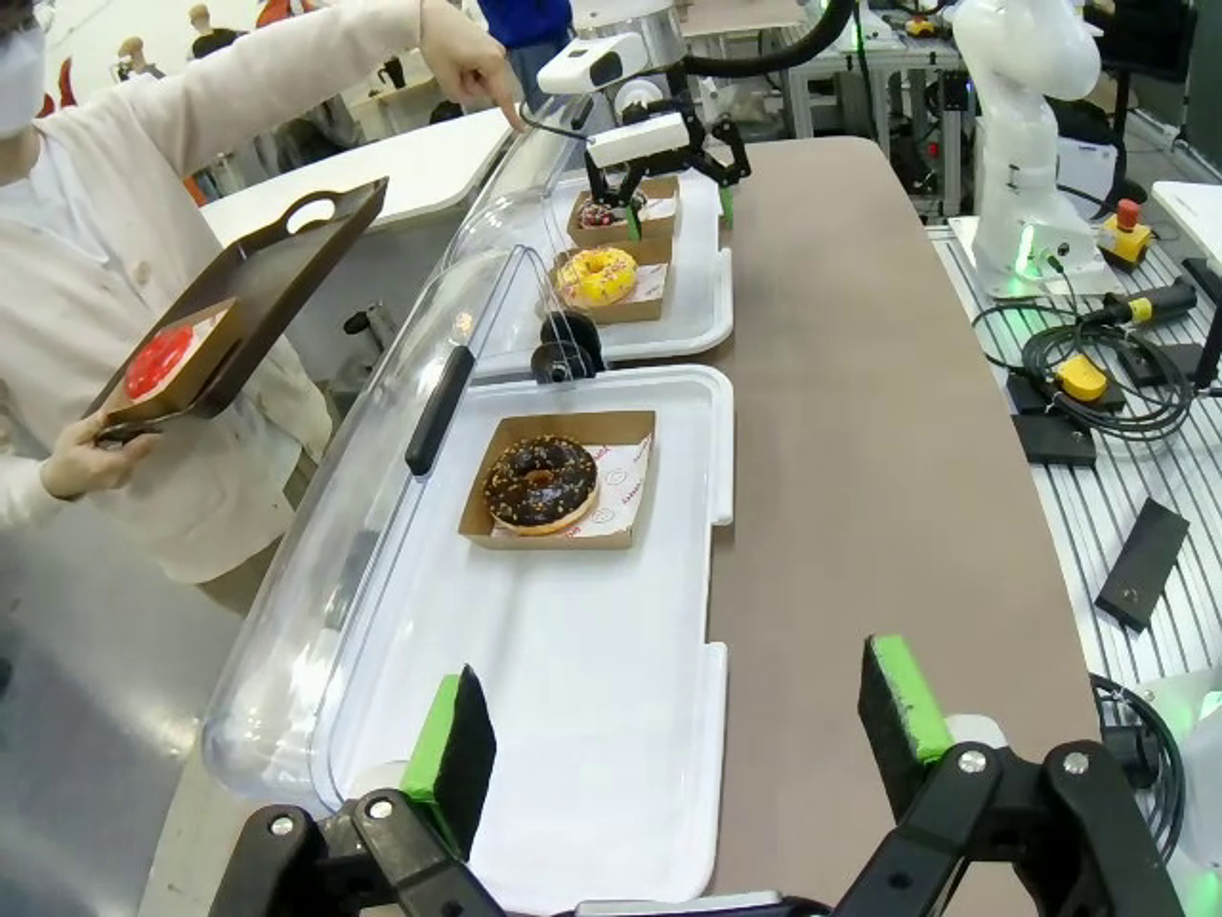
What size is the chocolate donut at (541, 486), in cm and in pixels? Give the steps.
Physical span: about 9.1 cm
Edge pixels: (484, 485), (594, 485)
Span in the image = 594 - 484 = 110 px
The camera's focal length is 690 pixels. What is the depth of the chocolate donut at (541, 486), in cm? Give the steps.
Depth = focal length * physical span / span in the image = 690 * 9.1 / 110 = 57.1 cm
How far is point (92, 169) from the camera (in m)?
0.507
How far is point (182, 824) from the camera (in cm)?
129.4
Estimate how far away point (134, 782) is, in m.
1.421
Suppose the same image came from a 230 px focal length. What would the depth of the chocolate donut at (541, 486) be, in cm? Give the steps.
Depth = focal length * physical span / span in the image = 230 * 9.1 / 110 = 19.0 cm
